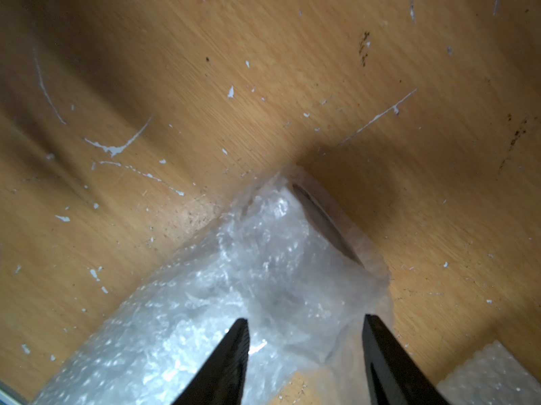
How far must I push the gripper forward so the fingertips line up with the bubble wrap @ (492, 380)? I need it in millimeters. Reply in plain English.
Along the tool axis, the bubble wrap @ (492, 380) sits beyond the tool tip by 25 millimeters.
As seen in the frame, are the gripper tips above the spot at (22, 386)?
Yes.
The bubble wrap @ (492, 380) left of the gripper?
no
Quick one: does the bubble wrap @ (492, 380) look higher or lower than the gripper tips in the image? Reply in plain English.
In the image, the bubble wrap @ (492, 380) appears lower than the gripper tips.
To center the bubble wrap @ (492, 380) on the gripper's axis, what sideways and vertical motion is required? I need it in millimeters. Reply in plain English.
To line the gripper up with the bubble wrap @ (492, 380) in its own frame, it should move 129 millimeters to the right and 81 millimeters down.
